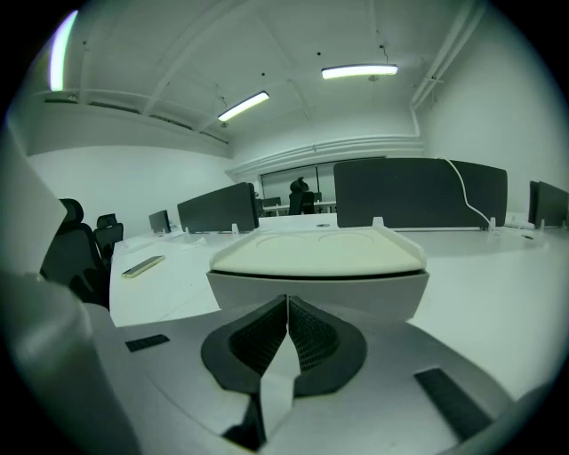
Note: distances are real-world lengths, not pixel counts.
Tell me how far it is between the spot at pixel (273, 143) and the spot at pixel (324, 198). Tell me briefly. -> ~2.05 m
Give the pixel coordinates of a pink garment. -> This photo doesn't show any pink garment.
